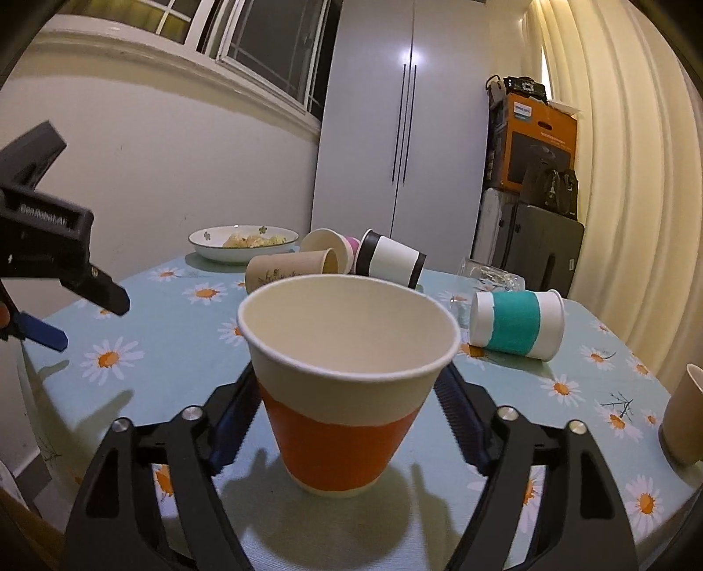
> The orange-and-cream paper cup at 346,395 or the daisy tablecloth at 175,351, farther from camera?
It would be the daisy tablecloth.
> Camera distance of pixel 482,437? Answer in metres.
It's about 0.064 m away.
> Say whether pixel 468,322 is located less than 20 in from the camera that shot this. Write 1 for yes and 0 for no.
1
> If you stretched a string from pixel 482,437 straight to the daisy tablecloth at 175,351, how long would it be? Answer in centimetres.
22.1 cm
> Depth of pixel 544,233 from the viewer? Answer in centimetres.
Around 92.2 cm.
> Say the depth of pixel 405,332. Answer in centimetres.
Estimated at 11.1 cm.
